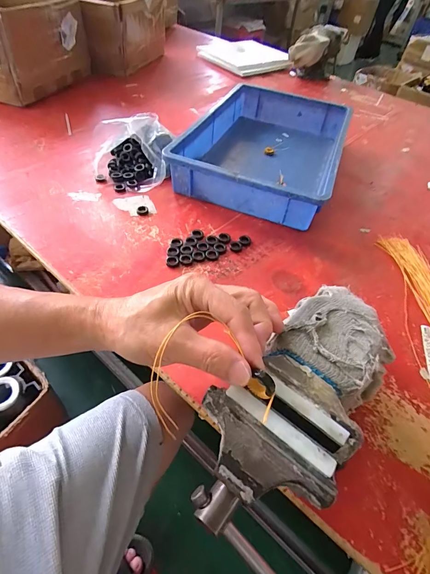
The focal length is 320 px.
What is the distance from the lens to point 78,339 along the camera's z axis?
24.4 centimetres

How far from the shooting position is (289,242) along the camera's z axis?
53.7 cm

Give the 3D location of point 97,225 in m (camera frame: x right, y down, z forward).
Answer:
(-0.195, -0.102, 0.524)

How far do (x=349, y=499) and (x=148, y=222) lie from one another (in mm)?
460

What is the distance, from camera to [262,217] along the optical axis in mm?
567

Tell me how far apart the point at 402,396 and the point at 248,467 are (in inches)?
10.16

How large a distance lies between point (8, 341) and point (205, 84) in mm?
1087

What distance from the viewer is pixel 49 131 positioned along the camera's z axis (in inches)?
28.62

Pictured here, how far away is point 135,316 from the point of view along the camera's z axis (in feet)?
0.743

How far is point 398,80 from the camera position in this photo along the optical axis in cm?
222.2

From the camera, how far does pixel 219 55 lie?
3.793 ft

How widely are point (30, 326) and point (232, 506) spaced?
0.663 ft

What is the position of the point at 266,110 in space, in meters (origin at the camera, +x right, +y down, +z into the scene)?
(0.131, -0.451, 0.810)

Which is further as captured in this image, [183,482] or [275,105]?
[183,482]

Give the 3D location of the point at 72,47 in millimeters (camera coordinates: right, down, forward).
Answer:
(-391, -656, 868)

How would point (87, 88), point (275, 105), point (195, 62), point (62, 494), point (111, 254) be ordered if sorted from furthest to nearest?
point (195, 62)
point (87, 88)
point (275, 105)
point (111, 254)
point (62, 494)

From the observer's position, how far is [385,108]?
98.7 cm

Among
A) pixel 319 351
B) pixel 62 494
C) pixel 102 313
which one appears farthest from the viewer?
pixel 62 494

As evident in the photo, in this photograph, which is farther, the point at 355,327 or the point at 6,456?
the point at 6,456

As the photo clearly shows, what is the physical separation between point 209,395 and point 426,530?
0.248m

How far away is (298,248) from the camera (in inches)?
20.79

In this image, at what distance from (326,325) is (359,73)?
263.0 cm
